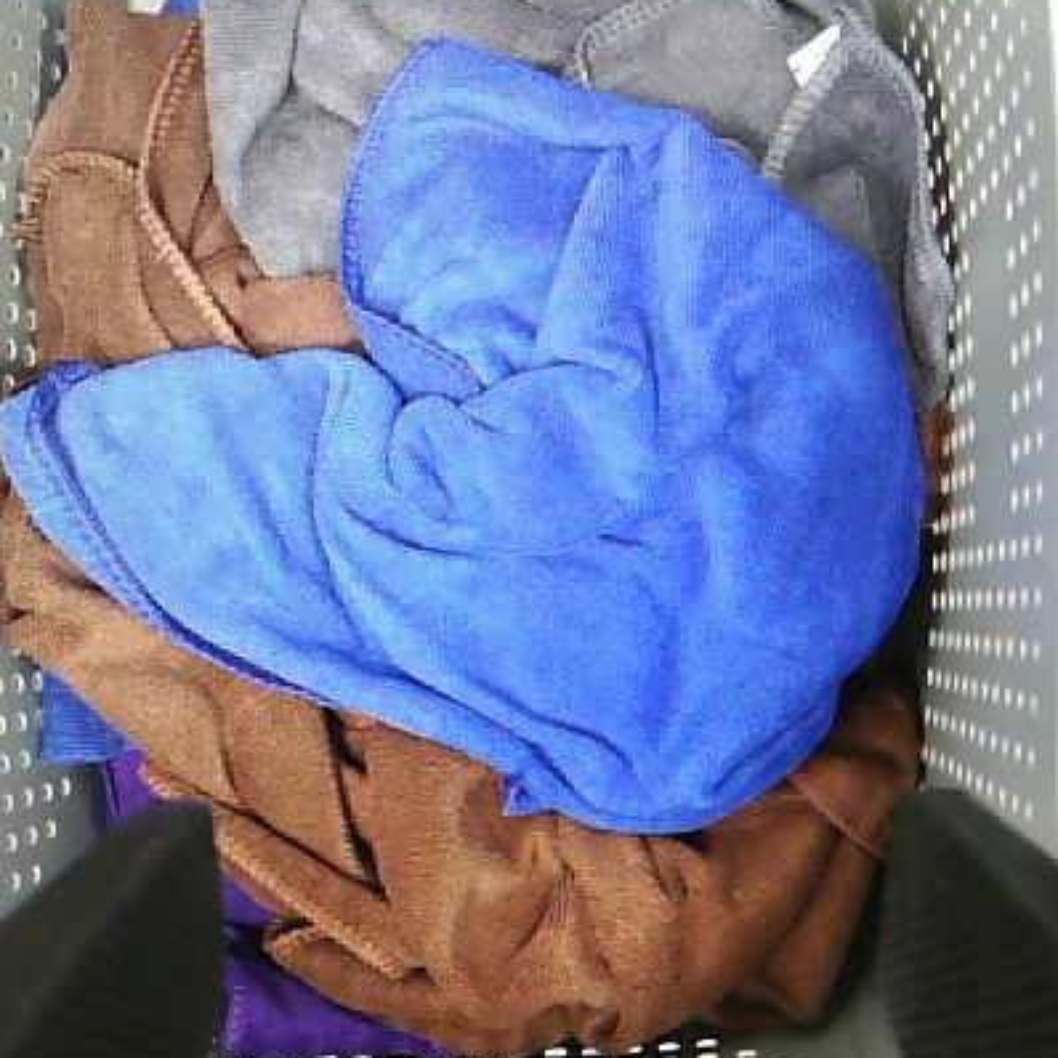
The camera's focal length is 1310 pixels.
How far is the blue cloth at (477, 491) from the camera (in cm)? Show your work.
Real span ≈ 17.4 cm
Endpoints: (313, 695), (745, 162)
Span in pixels = √((745 - 313)² + (695 - 162)²) = 686 px
Depth = focal length × real span / span in pixels = 1310 × 17.4 / 686 = 33.2 cm
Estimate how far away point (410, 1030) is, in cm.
34.4
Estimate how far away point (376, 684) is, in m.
0.344
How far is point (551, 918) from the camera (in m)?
0.326
